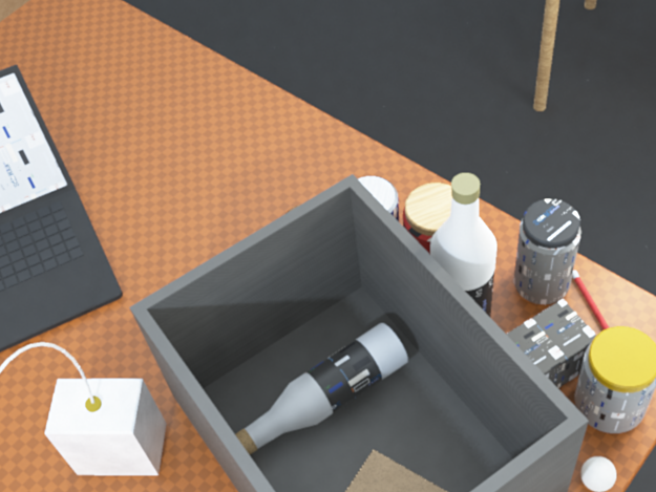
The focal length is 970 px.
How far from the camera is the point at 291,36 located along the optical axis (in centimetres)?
250.4

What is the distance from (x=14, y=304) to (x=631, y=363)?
81.2cm

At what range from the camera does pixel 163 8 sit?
2.607 metres

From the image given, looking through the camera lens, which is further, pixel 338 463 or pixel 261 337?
pixel 261 337

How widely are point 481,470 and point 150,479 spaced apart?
39.9 cm

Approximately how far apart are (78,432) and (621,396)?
61.0 centimetres

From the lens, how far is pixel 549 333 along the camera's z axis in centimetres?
117.1

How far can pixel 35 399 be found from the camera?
4.165 feet

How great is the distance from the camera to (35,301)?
1.343 meters

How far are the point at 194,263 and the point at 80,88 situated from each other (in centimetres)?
41.4

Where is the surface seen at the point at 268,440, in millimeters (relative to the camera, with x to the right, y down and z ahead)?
(-71, 232, 1167)

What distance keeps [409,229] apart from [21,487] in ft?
1.888

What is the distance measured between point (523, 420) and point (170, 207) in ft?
2.065

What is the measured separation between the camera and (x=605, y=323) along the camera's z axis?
124.4cm

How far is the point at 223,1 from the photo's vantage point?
2603mm

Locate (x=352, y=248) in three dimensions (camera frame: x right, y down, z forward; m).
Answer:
(0.031, 0.003, 1.236)

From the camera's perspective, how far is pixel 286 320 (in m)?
1.260

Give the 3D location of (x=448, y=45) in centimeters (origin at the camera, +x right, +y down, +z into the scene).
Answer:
(30.2, -50.2, 243.4)

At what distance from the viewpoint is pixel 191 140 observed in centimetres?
150.4
